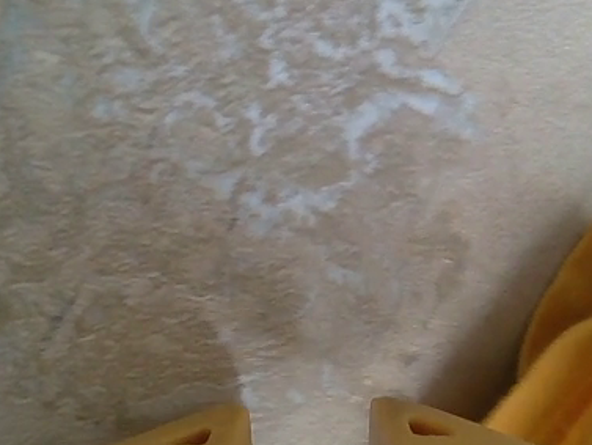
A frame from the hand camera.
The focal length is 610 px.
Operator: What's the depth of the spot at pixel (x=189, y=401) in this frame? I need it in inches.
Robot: 3.6
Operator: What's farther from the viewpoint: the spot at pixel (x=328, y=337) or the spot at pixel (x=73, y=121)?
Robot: spot at pixel (x=328, y=337)
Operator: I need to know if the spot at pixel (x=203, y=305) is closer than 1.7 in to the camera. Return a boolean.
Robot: false
